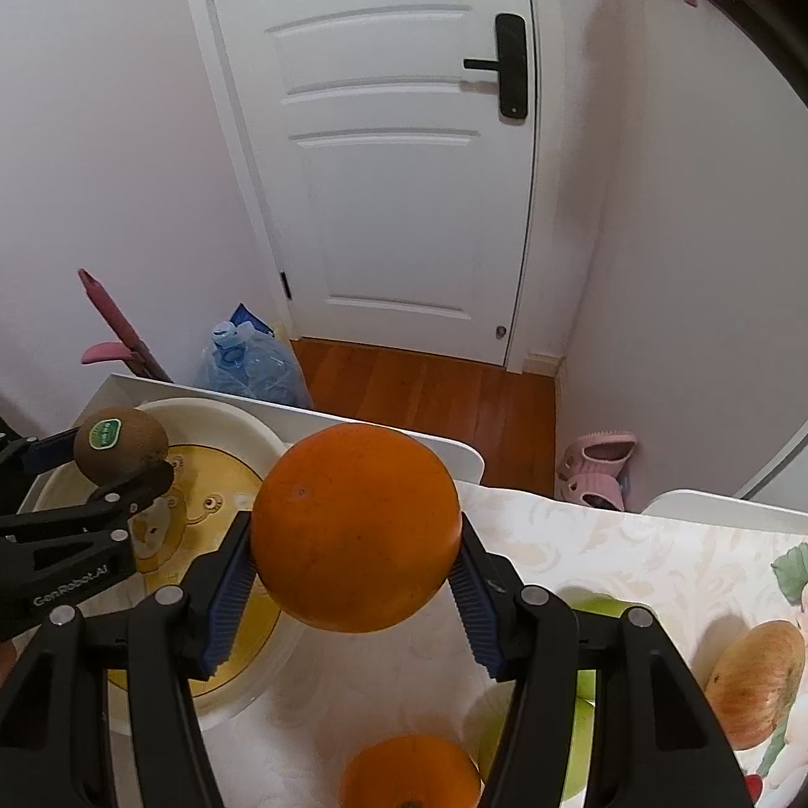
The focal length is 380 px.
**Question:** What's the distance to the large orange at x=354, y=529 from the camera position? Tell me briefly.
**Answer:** The camera sees the large orange at x=354, y=529 at a depth of 3.2 in.

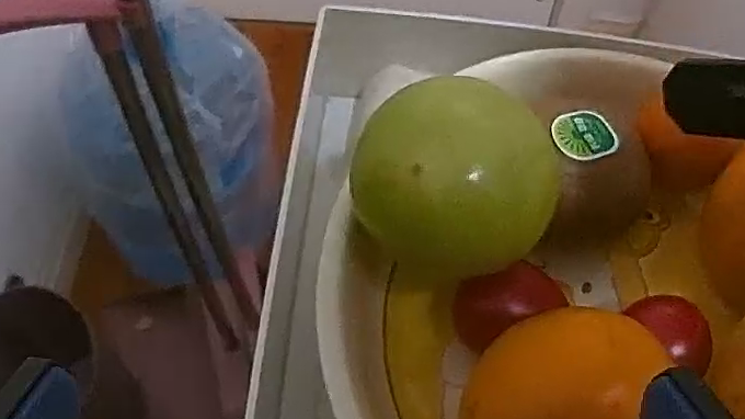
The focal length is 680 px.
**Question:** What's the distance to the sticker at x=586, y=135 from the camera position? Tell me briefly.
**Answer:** The camera sees the sticker at x=586, y=135 at a depth of 7.6 in.

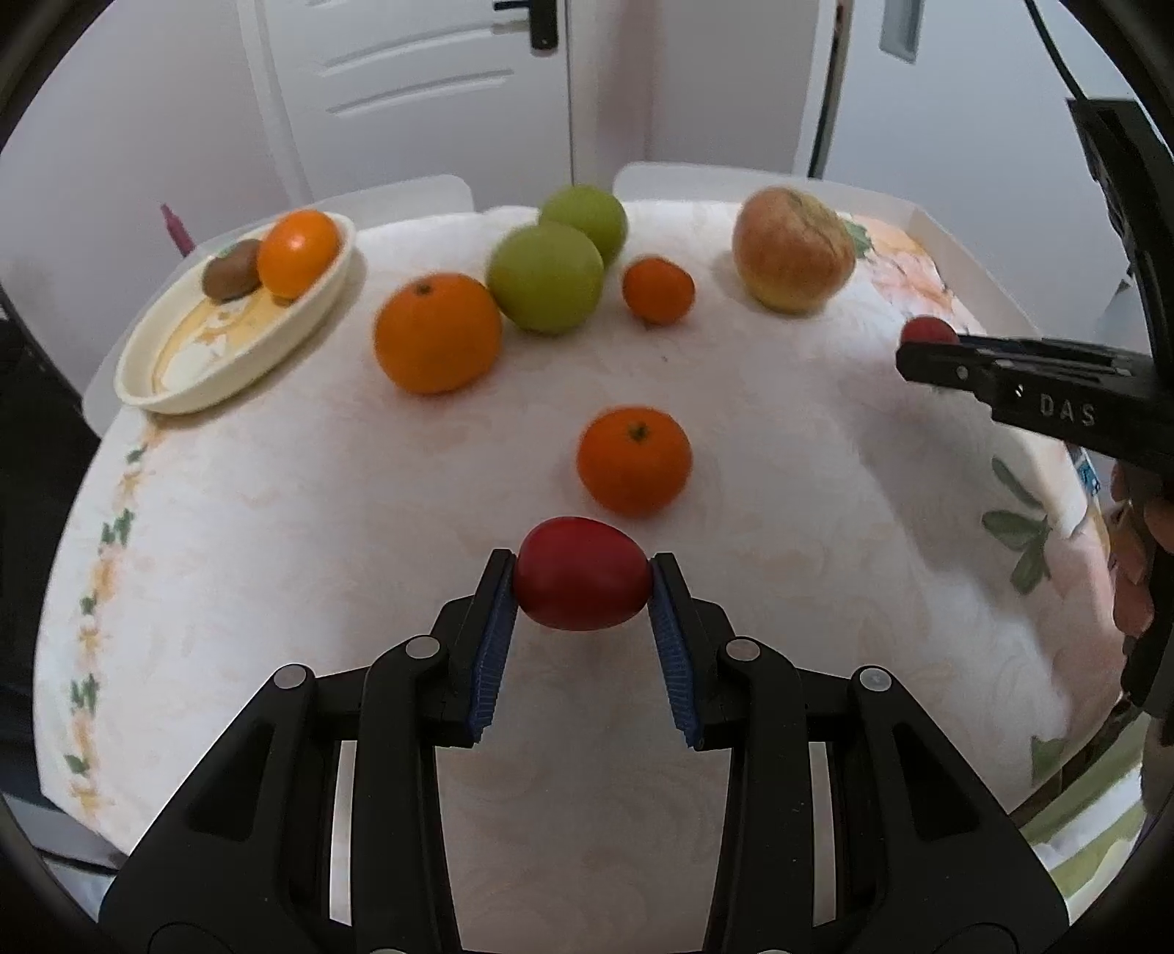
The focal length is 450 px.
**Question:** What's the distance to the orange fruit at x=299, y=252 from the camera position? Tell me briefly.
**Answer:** The camera sees the orange fruit at x=299, y=252 at a depth of 8.2 in.

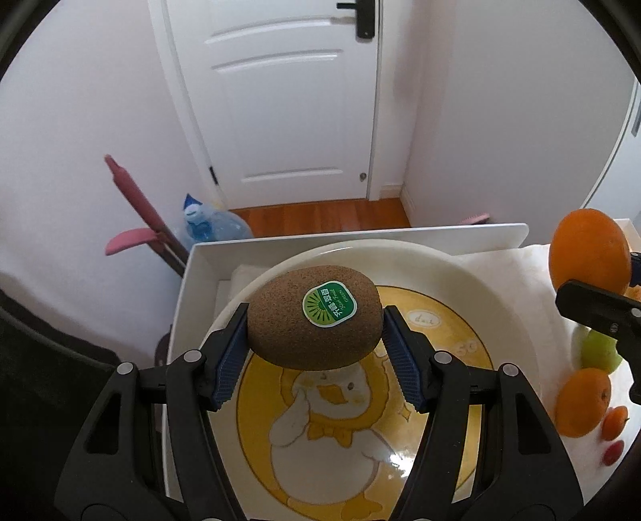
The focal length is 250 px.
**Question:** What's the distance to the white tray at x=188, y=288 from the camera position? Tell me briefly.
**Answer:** The camera sees the white tray at x=188, y=288 at a depth of 5.2 in.

